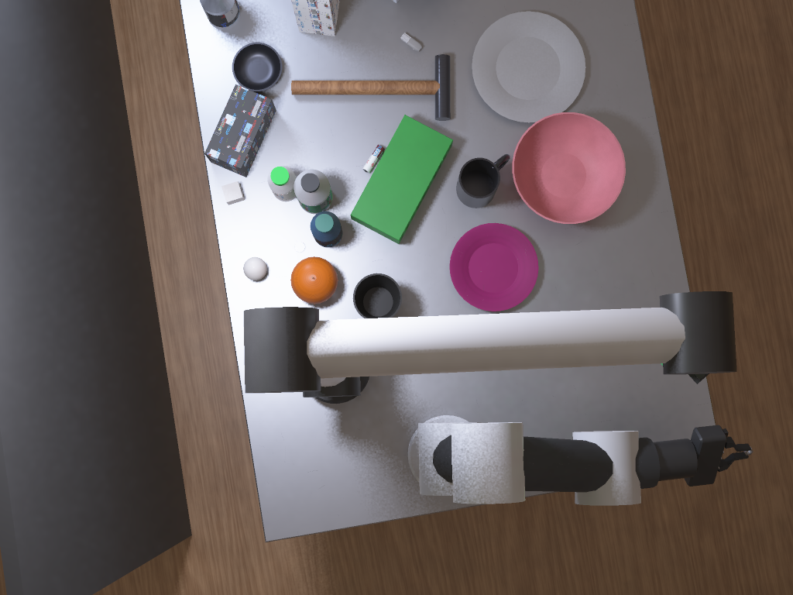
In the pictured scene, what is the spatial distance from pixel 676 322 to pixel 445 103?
29.92 inches

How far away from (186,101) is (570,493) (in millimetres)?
1222

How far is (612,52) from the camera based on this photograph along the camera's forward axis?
218.9 centimetres

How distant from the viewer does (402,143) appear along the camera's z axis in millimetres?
2125

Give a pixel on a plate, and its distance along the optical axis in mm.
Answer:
(493,266), 2150 mm

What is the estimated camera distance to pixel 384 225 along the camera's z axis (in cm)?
211.2

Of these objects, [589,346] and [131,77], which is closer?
[589,346]

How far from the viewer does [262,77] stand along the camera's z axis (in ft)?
7.15

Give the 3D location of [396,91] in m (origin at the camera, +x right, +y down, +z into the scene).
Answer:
(0.001, -0.353, 2.160)

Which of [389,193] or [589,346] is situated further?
[389,193]

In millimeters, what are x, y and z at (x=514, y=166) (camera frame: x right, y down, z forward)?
(198, -219, 2105)

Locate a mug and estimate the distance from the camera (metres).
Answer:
(479, 180), 2.163 metres

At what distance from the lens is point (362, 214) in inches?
83.22

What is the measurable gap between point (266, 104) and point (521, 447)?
75.5 cm

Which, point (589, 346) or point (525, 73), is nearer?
point (589, 346)

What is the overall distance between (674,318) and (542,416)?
2.039 ft

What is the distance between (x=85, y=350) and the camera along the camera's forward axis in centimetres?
205.6

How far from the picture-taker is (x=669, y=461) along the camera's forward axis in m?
1.91

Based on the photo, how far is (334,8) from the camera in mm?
2121
